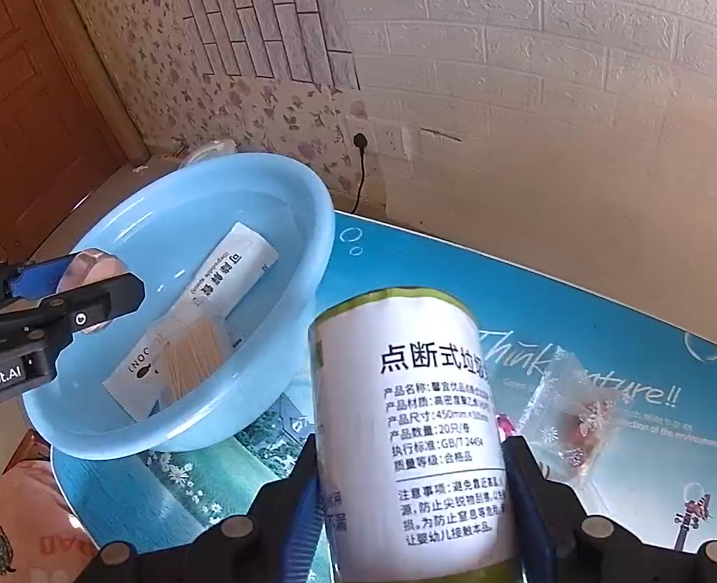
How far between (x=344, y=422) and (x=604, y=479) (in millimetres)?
200

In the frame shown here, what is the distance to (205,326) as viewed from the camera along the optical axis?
325 millimetres

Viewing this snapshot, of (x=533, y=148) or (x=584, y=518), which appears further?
(x=533, y=148)

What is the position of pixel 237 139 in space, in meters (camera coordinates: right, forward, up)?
(-0.427, 1.387, 0.528)

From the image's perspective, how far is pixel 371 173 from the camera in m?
1.061

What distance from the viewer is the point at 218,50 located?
1.073 meters

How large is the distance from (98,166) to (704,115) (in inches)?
101.38

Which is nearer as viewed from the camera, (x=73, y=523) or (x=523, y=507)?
(x=523, y=507)

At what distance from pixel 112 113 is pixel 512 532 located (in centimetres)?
240.4

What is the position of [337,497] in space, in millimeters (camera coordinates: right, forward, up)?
(-6, 89, -46)

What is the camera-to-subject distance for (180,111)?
151.9cm

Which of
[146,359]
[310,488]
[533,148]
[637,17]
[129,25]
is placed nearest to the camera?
[310,488]

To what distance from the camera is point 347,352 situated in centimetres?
10.3

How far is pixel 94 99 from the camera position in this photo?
1.787 m

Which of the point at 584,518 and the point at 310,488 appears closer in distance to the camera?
the point at 584,518

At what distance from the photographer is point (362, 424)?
92 mm

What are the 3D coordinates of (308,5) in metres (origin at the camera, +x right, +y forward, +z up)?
(-0.128, 0.766, 0.613)

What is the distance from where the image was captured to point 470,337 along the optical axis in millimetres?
107

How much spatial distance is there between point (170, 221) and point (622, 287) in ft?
2.649

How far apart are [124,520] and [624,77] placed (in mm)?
774

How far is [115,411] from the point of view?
0.974 ft

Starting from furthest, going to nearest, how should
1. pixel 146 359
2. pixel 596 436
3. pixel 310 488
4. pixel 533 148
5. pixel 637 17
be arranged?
1. pixel 533 148
2. pixel 637 17
3. pixel 146 359
4. pixel 596 436
5. pixel 310 488

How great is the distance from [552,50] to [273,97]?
0.779 meters
